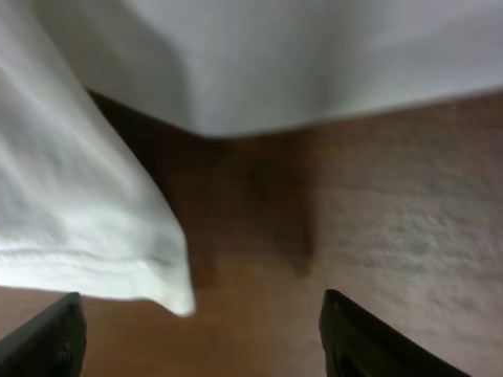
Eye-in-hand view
### Is the shirt located at column 26, row 199 within 3 cm of the gripper's line of approach?
No.

### Forward gap along the gripper's axis between gripper tips and the shirt located at column 26, row 199 in cm? Just the number.
2.2

